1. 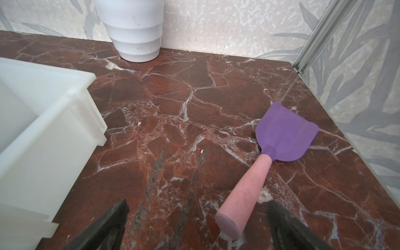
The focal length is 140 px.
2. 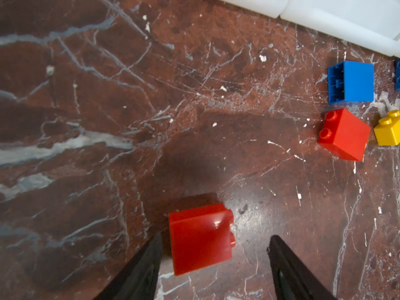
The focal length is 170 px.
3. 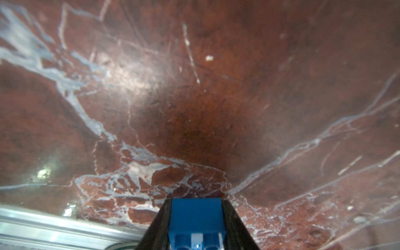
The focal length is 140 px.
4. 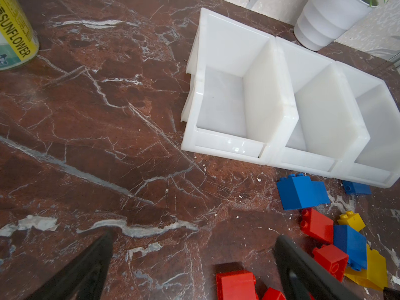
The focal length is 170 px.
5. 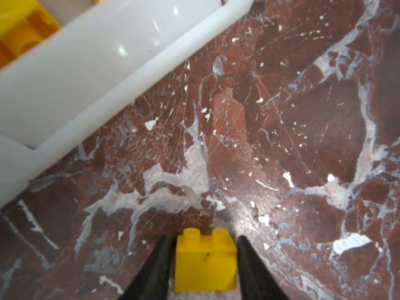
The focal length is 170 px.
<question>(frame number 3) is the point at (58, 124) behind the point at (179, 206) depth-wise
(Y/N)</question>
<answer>N.</answer>
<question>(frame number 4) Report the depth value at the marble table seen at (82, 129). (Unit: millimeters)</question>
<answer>About 200 mm.</answer>
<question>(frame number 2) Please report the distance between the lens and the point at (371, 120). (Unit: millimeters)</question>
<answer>163 mm.</answer>
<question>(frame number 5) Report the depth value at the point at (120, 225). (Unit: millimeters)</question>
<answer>I'd say 97 mm.</answer>
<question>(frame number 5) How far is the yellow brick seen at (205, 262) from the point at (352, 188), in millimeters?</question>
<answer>Just about 104 mm.</answer>
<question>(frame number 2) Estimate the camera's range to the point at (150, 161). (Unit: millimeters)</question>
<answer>114 mm, roughly.</answer>
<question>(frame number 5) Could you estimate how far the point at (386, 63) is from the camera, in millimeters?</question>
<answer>The depth is 111 mm.</answer>
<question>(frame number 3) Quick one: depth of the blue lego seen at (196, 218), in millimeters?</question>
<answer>82 mm.</answer>
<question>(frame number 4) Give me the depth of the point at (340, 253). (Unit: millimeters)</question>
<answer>Approximately 221 mm.</answer>
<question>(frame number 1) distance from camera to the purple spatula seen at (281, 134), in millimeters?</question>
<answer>Approximately 208 mm.</answer>
